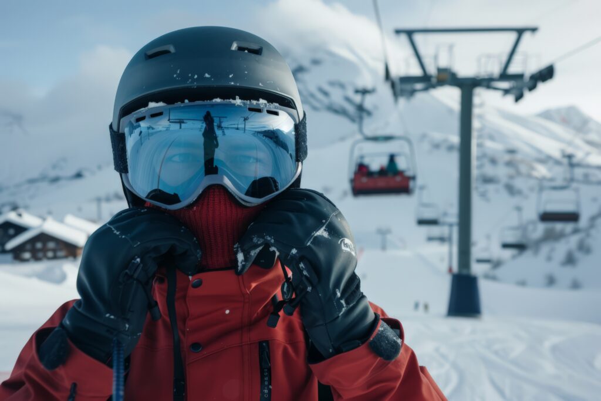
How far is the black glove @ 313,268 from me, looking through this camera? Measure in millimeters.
Maybe 623 mm.
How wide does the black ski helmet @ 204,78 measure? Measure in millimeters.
Something like 229 mm.
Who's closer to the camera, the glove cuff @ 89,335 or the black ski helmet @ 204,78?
The glove cuff, it seems.
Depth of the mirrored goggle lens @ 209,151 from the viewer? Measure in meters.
The mirrored goggle lens @ 209,151 sits about 0.680 m away.
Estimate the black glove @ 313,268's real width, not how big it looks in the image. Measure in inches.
4.9 in wide.
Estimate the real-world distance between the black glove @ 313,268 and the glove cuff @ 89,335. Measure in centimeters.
23.5 cm
